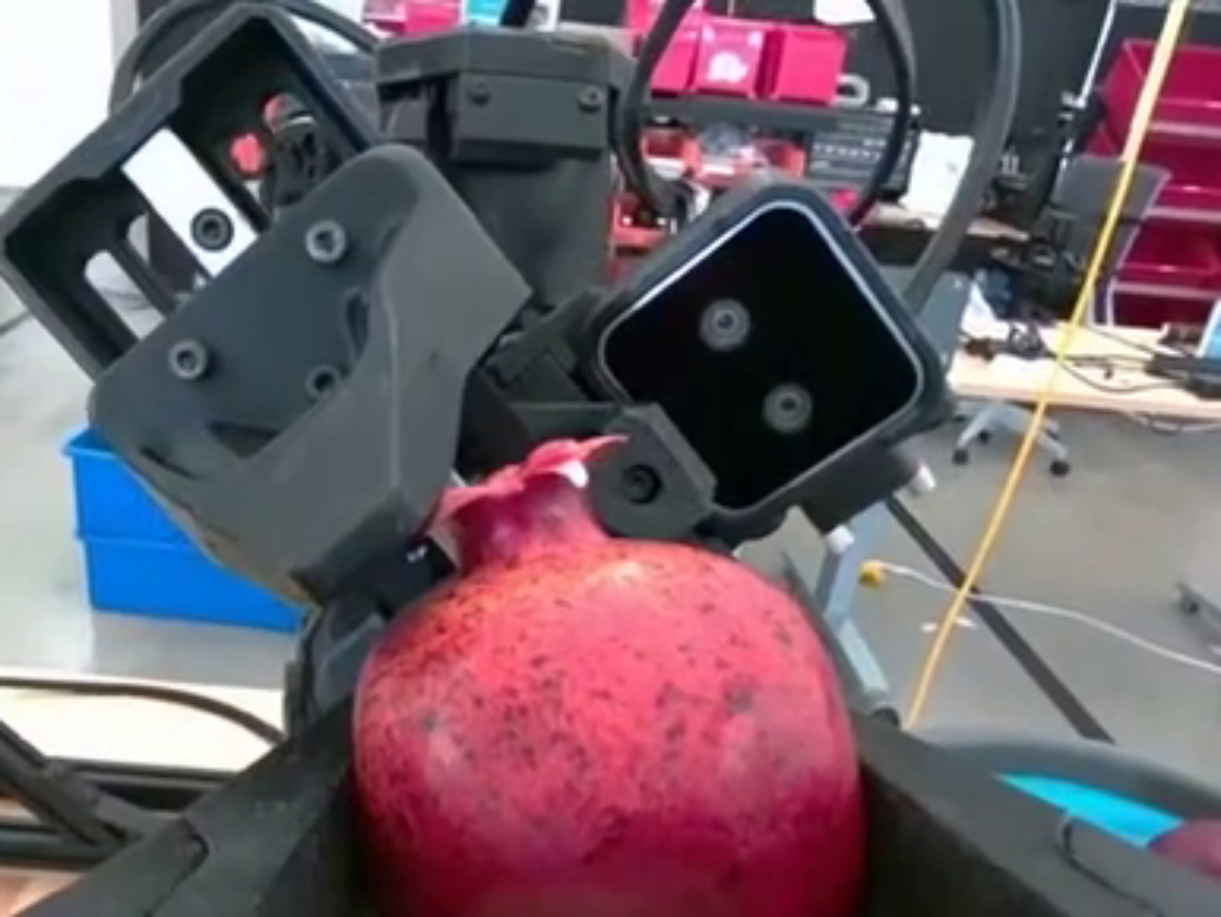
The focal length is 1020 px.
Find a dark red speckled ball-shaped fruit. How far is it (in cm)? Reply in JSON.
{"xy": [612, 776], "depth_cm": 7.6}
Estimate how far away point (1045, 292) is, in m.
2.399
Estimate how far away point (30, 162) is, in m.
5.024
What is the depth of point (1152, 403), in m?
1.983
